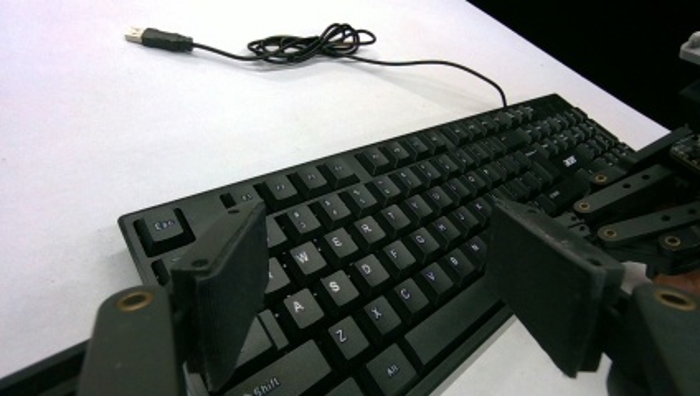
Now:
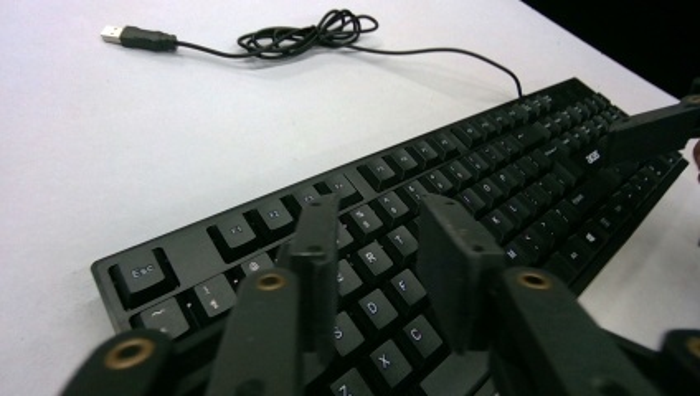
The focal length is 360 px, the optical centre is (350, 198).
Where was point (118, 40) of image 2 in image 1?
[139, 40]
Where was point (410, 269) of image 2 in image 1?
[401, 241]
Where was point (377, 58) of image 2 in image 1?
[374, 68]
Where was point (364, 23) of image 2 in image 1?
[362, 37]
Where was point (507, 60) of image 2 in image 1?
[494, 76]
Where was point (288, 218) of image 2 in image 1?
[292, 191]
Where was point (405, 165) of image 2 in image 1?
[398, 155]
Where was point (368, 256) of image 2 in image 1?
[364, 227]
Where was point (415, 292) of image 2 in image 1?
[405, 260]
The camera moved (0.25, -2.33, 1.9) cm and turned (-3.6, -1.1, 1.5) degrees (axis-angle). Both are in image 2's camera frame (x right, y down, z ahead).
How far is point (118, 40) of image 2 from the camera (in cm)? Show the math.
In image 1: (139, 40)
Lens distortion: small
Without the rotation = (139, 40) rotated by (3.6, 1.1, -1.5) degrees = (138, 20)
Disparity in x = 138 - 118 = 20 px
Pixels from centre = 138 - 350 = -212 px
Depth = (focal length * move right - pixels from centre * move ahead) / disparity = (360 * 0.25 - (-212) * 1.9) / 20 = (90 - (-402.8)) / 20 = 492.8 / 20 = 24.6 cm
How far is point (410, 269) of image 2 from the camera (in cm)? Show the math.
In image 1: (401, 241)
Lens distortion: small
Without the rotation = (401, 241) rotated by (3.6, 1.1, -1.5) degrees = (409, 217)
Disparity in y = 217 - 269 = -52 px
Pixels from centre = 217 - 198 = 19 px
Depth = (focal length * move down - pixels from centre * move ahead) / disparity = (360 * (-2.33) - 19 * 1.9) / (-52) = (-838.8 - 36.1) / (-52) = -874.9 / (-52) = 16.8 cm
